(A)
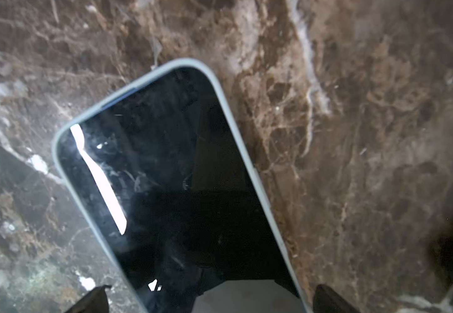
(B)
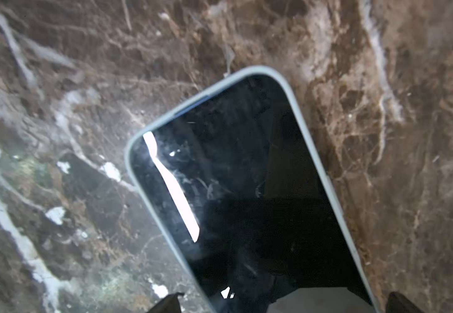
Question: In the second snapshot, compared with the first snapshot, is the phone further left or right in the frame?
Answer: Right.

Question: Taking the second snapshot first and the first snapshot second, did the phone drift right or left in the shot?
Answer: Left.

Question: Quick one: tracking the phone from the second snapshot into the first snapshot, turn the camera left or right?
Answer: Left.

